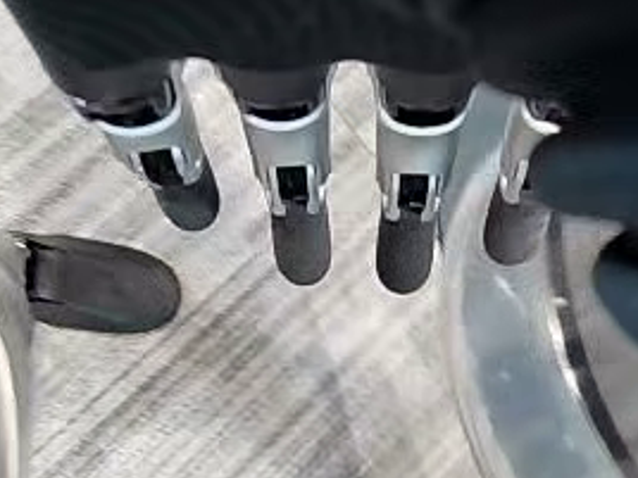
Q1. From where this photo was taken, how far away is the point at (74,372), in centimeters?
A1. 54.5

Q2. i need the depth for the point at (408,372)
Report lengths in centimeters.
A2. 59.5

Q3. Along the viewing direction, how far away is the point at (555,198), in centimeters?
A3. 7.5

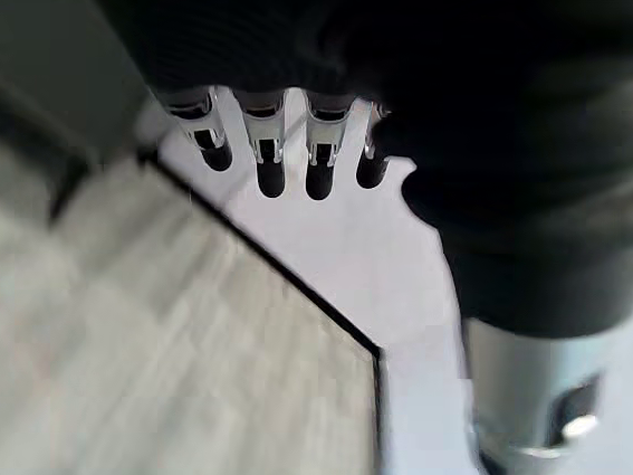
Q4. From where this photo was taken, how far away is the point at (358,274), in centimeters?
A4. 105.6

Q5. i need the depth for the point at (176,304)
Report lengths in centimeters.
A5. 74.5

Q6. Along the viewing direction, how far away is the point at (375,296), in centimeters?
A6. 109.5

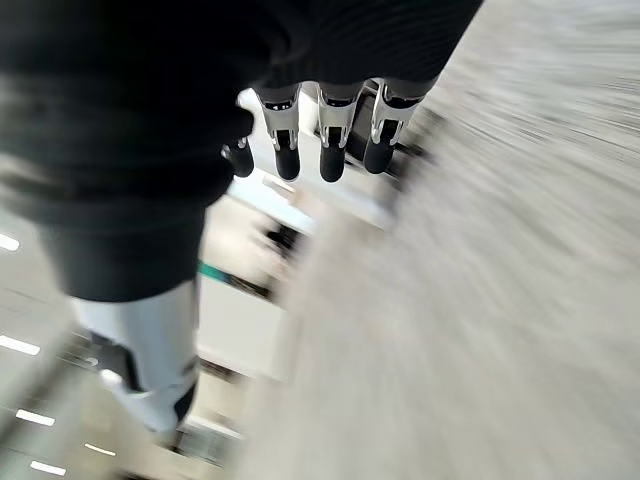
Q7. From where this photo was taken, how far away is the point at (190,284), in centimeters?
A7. 10.9

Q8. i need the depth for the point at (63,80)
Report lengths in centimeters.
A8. 6.2

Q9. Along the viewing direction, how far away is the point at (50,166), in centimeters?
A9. 7.2

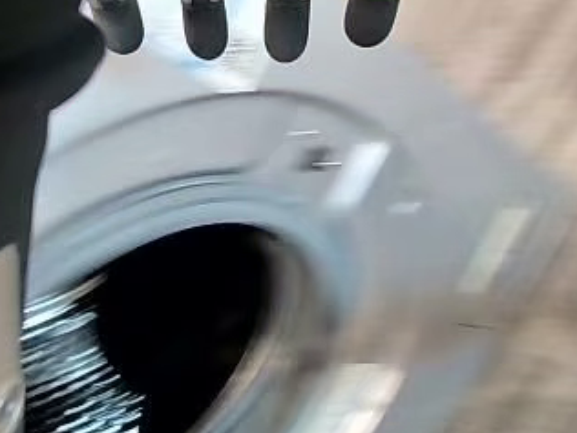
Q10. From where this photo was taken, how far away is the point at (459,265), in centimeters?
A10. 50.2

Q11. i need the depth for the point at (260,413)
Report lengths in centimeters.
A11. 51.1

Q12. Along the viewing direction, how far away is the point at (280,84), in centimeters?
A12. 32.2

